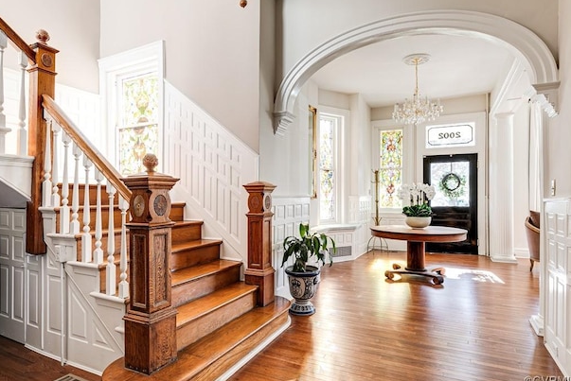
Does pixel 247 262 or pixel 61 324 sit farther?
pixel 247 262

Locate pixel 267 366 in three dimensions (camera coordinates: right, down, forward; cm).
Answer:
(-13, 126, 235)

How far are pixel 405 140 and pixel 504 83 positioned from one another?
252 centimetres

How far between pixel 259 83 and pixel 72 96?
2.47 meters

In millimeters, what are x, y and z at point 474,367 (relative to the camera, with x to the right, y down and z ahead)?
(1335, 1249, 2340)

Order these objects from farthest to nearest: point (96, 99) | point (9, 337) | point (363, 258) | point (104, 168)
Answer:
1. point (363, 258)
2. point (96, 99)
3. point (9, 337)
4. point (104, 168)

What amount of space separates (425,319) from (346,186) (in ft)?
11.5

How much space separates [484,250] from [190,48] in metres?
6.40

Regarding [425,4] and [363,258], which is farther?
[363,258]

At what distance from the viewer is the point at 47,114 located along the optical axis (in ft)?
8.28

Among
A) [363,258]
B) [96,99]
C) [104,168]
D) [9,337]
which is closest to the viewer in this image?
[104,168]

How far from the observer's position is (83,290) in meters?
2.34

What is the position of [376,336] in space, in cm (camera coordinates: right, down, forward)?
(78, 125, 284)

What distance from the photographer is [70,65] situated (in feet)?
13.1

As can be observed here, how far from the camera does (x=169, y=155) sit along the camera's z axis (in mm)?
3754

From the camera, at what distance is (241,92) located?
334 cm

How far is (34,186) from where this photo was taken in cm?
250

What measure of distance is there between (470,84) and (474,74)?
574 mm

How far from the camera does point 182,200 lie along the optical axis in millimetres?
3654

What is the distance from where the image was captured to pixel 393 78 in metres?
5.69

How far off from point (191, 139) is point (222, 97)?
572 mm

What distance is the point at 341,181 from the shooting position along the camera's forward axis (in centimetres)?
642
